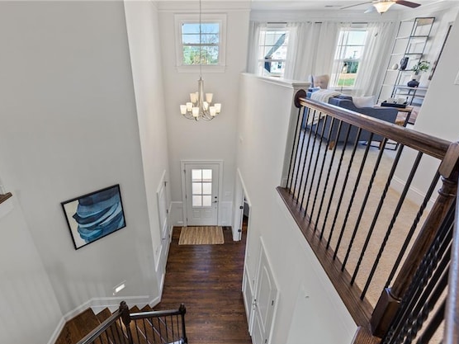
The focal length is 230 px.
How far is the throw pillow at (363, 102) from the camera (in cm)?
387.7
